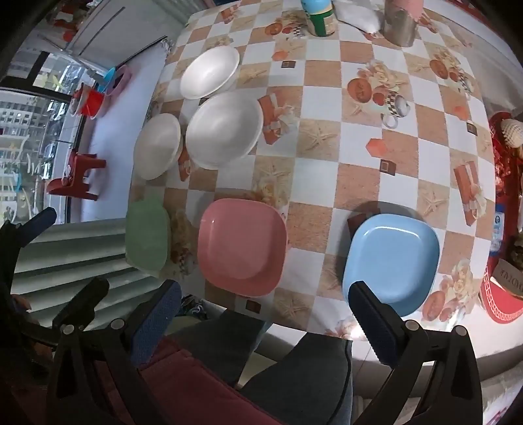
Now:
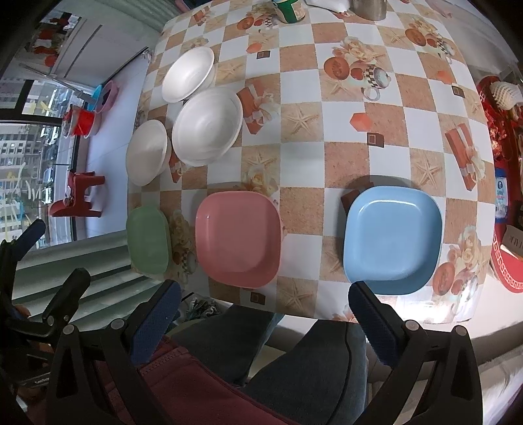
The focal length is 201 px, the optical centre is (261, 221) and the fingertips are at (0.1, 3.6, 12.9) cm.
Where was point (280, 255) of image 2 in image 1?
[283, 268]
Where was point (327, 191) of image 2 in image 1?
[335, 211]
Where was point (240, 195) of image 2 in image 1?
[248, 204]
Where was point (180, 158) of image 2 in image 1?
[191, 156]
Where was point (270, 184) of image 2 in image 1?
[280, 197]
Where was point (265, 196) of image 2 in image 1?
[274, 208]
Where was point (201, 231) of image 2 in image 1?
[205, 234]
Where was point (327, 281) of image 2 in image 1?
[323, 297]
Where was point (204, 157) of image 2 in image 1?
[215, 159]
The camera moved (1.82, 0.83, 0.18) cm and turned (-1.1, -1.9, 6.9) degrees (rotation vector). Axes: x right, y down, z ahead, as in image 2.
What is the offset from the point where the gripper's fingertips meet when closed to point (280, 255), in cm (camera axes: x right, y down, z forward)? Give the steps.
Same point in image 1: (283, 268)
Lens distortion: small
With the camera's turn undone = (283, 268) rotated by (1.1, 1.9, -6.9) degrees = (295, 261)
Shift in x = 295 - 280 = 15 px
Pixels from centre = 295 - 261 = 34 px
Depth = (focal length × move right - pixels from centre × move ahead) / shift = (201 × 1.82 - 34 × 0.18) / 15 = (365.82 - 6.12) / 15 = 359.7 / 15 = 24.0 cm
Right of the camera = (x - centre x) × depth / focal length = (280 - 261) × 24.0 / 201 = 2.3 cm
Down from the camera = (y - centre y) × depth / focal length = (255 - 221) × 24.0 / 201 = 4.1 cm
From the fingertips = (right, down, depth) - fingertips = (2.3, 4.1, 24.0) - (0.1, 3.6, 12.9) = (2.2, 0.5, 11.1) cm
Would the fingertips close on that exact spot? no
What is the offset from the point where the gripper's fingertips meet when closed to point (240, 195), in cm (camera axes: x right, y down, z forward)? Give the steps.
Same point in image 1: (248, 204)
Lens distortion: too large to triangulate
Estimated depth ≈ 27.4 cm
Right of the camera = (x - centre x) × depth / focal length = (240 - 261) × 27.4 / 201 = -2.9 cm
Down from the camera = (y - centre y) × depth / focal length = (195 - 221) × 27.4 / 201 = -3.5 cm
From the fingertips = (right, down, depth) - fingertips = (-2.9, -3.5, 27.4) - (0.1, 3.6, 12.9) = (-3.0, -7.1, 14.5) cm
Would the fingertips close on that exact spot? no
